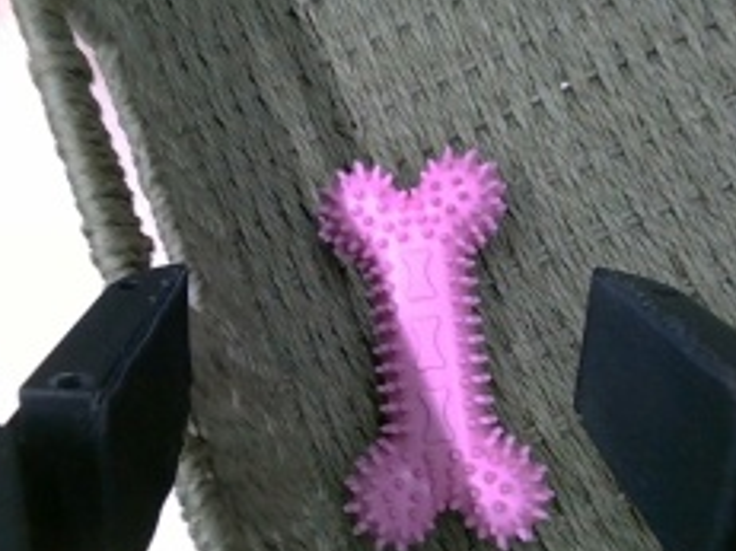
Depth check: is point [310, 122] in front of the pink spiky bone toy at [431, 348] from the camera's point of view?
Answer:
No.
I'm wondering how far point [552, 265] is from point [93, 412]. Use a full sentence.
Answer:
The real-world distance between point [93, 412] and point [552, 265] is approximately 188 millimeters.
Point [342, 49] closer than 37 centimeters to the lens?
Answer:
Yes.
